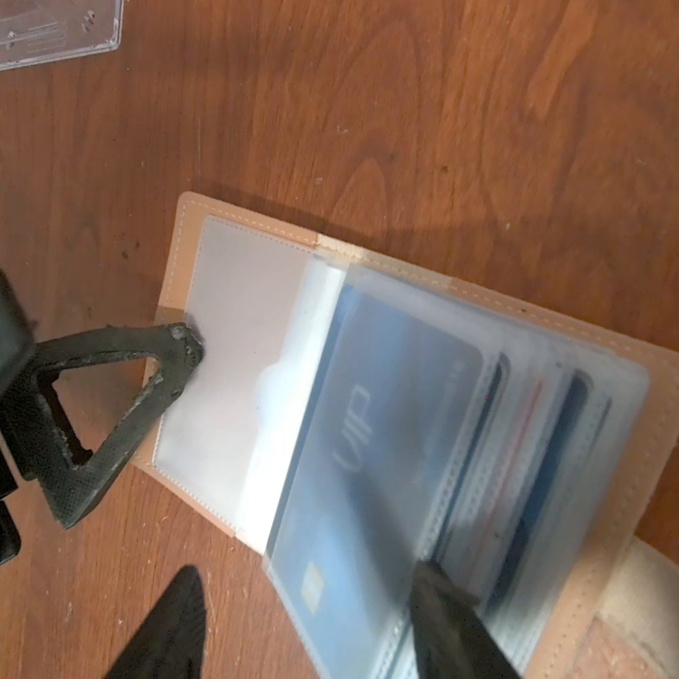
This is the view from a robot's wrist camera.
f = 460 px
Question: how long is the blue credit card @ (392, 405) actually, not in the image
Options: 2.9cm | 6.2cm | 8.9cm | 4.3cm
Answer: 8.9cm

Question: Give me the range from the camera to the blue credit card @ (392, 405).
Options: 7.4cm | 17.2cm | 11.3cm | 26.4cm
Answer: 11.3cm

